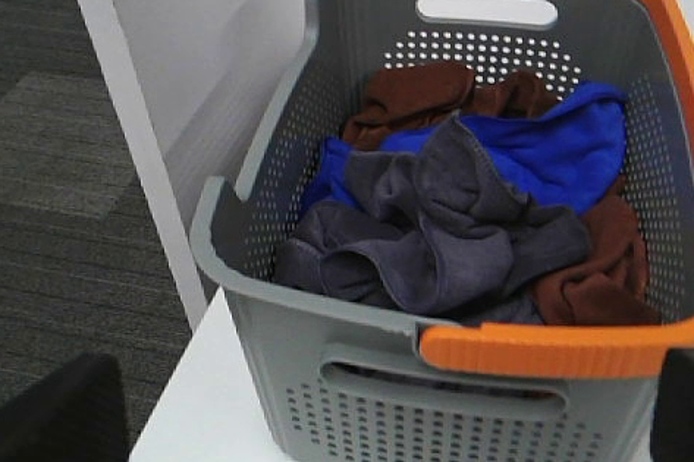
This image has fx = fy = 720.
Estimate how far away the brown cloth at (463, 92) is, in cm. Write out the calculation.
Actual size ~ 16.1 cm
Opposite edges: (355, 114), (538, 77)
Apparent size = sqrt((538 - 355)**2 + (114 - 77)**2) = 187 px
Distance from the camera = focal length * actual size / apparent size = 720 * 16.1 / 187 = 62.0 cm
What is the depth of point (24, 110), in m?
1.904
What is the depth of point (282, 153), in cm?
49.7
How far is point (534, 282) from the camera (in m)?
0.471
